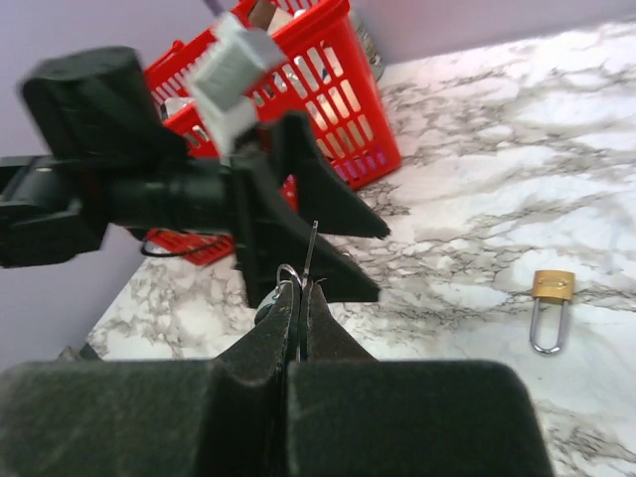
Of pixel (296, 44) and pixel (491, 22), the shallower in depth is pixel (296, 44).
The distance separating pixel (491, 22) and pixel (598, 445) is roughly 56.7 cm.
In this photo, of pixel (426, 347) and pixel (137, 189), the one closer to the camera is pixel (137, 189).
